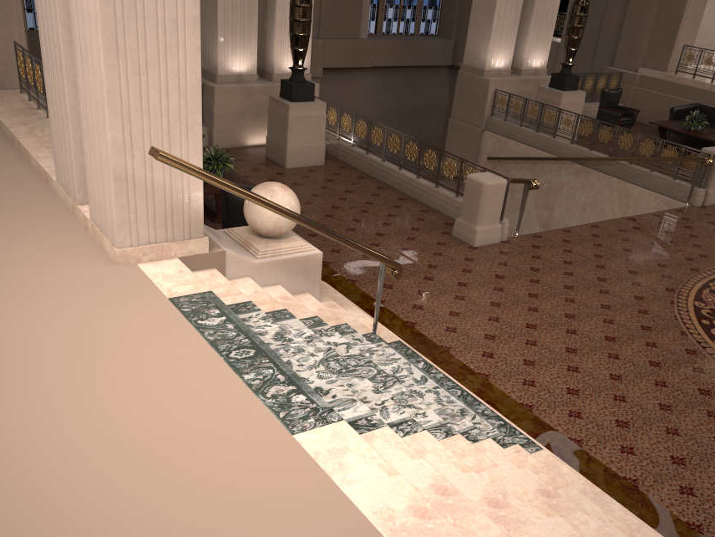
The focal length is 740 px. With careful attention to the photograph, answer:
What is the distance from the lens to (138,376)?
4212mm

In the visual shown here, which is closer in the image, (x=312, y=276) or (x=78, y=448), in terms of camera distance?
(x=78, y=448)

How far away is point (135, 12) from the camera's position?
507 centimetres

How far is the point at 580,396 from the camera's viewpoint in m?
6.32

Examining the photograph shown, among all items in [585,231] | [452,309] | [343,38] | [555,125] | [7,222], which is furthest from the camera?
[343,38]

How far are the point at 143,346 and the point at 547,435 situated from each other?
3.19m

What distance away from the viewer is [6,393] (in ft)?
12.9

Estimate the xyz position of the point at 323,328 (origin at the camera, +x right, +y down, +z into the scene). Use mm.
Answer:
(-267, 471, 5803)

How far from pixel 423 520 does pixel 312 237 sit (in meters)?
6.18

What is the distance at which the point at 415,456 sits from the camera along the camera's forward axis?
3.98m

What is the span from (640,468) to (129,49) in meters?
4.70

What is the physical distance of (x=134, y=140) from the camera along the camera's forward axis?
5.36m

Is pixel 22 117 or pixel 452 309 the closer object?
pixel 452 309

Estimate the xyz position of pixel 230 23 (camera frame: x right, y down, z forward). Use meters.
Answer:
(-2.00, -3.81, 12.22)

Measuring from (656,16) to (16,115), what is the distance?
14.4 meters

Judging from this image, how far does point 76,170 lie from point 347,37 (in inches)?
632

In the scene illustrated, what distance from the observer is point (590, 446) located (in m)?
5.65

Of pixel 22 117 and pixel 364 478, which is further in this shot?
pixel 22 117

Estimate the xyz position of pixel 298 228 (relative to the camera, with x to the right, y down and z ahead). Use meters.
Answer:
(-0.74, -0.49, 9.44)

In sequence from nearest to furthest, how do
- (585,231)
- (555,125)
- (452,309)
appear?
(452,309), (585,231), (555,125)

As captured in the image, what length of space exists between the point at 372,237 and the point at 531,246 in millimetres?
2068

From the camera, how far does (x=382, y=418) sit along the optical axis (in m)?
4.51

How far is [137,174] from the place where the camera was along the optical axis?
5458 millimetres
